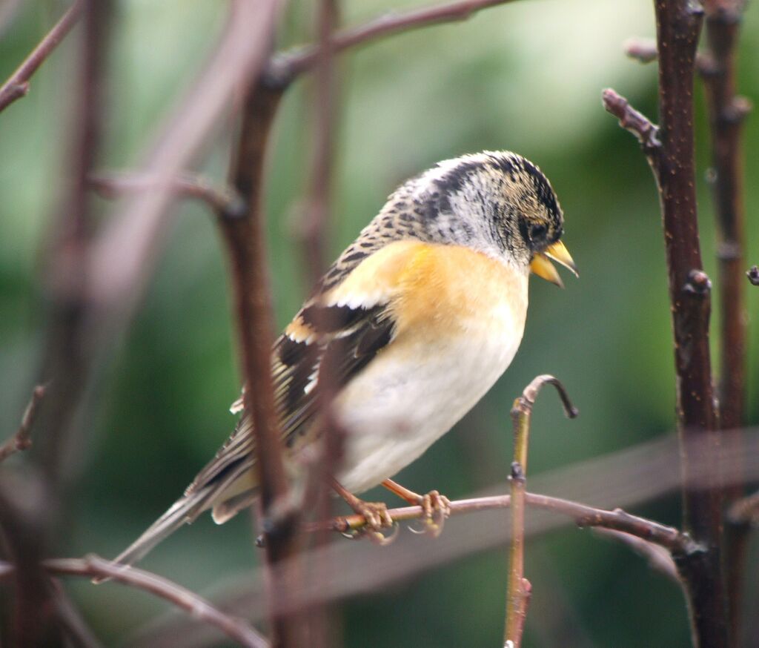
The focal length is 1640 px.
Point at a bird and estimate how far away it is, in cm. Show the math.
Position in the image: (399, 333)
Endpoints: (126, 564), (543, 177)
Apparent span = √((543 - 126)² + (564 - 177)²) = 569 px
True span ≈ 15.2 cm
Distance = focal length × true span / apparent span = 1640 × 15.2 / 569 = 43.8 cm
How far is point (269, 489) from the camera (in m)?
0.25
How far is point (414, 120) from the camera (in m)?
0.52
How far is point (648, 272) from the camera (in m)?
0.51
